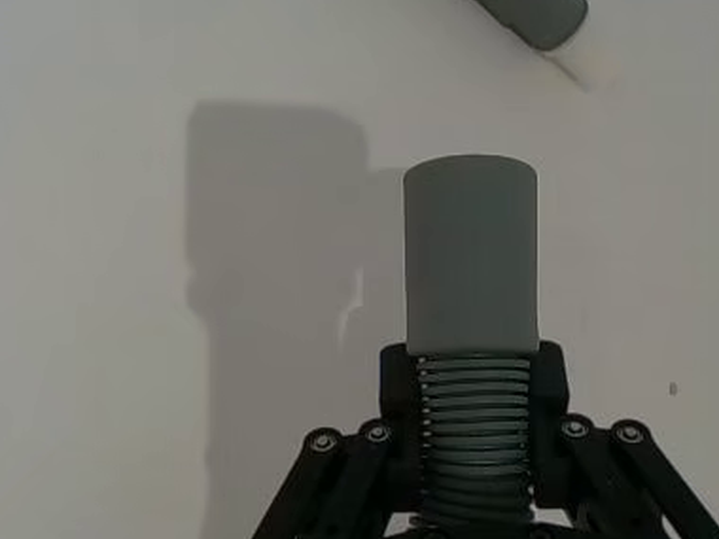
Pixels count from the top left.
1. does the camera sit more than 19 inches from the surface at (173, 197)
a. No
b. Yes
a. No
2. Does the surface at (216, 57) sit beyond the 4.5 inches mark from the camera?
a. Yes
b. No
a. Yes
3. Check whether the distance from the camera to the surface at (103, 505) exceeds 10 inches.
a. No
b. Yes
a. No
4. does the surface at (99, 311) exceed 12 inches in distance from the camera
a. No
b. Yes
a. No
